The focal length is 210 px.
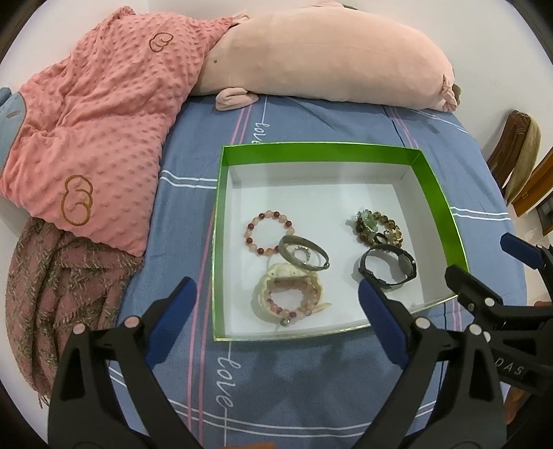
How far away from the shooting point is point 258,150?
23.3 cm

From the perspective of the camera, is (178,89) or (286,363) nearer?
(286,363)

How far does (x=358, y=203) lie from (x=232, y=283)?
0.630 feet

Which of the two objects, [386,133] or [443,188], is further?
[386,133]

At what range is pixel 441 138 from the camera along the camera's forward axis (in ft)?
1.179

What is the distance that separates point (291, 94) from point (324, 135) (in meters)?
0.121

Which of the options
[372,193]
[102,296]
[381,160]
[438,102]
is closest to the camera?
[102,296]

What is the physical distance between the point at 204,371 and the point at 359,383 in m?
0.173

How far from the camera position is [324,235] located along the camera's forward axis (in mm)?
254

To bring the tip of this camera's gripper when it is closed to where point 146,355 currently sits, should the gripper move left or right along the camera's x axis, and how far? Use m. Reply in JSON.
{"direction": "left", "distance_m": 0.048}

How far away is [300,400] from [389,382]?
0.355ft

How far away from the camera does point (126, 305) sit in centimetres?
20.6

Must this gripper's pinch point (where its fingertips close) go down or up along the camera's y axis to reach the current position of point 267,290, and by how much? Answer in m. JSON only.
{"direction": "down", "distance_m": 0.035}

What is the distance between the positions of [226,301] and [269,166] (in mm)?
167

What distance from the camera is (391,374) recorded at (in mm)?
173

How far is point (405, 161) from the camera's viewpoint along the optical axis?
9.99 inches

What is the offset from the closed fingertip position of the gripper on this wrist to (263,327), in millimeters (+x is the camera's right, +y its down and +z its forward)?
(-13, 80, 74)

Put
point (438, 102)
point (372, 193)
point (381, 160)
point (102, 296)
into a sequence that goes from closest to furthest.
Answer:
point (102, 296) → point (381, 160) → point (372, 193) → point (438, 102)

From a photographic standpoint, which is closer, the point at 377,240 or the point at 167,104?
the point at 377,240

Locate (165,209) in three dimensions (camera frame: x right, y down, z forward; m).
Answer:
(-0.154, -0.015, 0.266)

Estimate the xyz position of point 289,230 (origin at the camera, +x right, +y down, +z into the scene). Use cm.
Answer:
(1.6, 1.3, 25.3)

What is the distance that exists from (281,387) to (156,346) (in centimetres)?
17.7

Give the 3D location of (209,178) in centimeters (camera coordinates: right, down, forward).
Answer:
(-9.6, -6.1, 29.3)

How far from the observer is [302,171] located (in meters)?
0.270

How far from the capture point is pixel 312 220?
26.2 cm

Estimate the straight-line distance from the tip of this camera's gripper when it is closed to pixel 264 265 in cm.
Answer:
10.8

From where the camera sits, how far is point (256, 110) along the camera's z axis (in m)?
0.366
